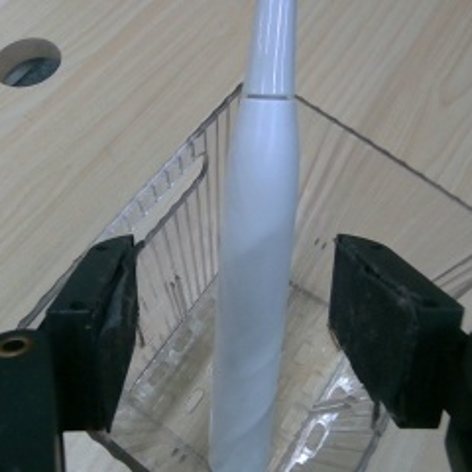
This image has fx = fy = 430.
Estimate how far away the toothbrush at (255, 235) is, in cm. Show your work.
Actual span ≈ 2.3 cm
Endpoints: (221, 233), (293, 238)
Apparent span = √((293 − 221)² + (238 − 233)²) = 72 px
Distance from the camera = focal length × actual span / apparent span = 430 × 2.3 / 72 = 13.7 cm
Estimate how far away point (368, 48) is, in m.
0.307
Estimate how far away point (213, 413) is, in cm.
16.1
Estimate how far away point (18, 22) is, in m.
0.324
